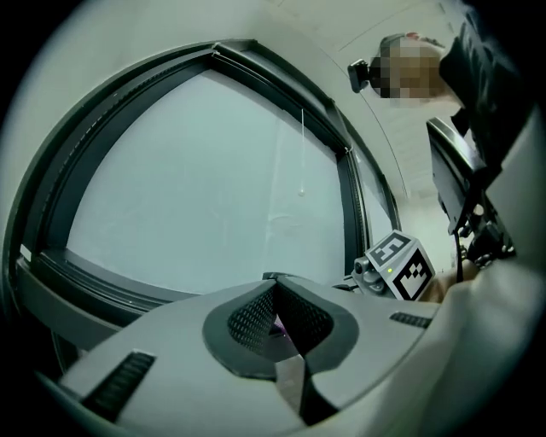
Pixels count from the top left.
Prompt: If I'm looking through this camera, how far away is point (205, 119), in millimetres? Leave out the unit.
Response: 261

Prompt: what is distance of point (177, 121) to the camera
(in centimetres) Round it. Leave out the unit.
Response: 22

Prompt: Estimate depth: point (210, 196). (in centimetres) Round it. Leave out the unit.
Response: 24

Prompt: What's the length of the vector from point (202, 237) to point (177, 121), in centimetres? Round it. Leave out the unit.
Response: 28

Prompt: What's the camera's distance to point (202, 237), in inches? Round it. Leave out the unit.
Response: 9

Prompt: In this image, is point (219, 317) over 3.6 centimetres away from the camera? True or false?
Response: True.

